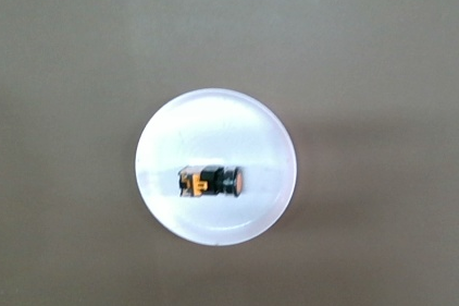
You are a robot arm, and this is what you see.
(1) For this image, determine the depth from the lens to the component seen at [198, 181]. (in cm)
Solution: 47.0
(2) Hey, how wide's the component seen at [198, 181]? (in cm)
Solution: 3.2
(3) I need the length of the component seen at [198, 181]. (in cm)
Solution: 7.1
